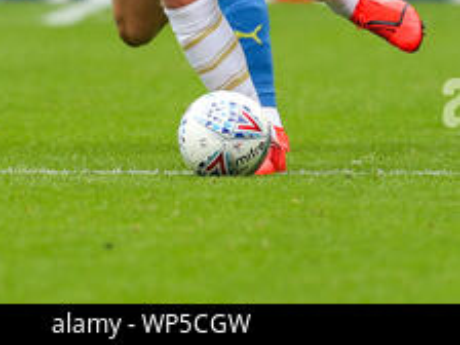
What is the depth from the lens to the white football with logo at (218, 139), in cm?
1093.7
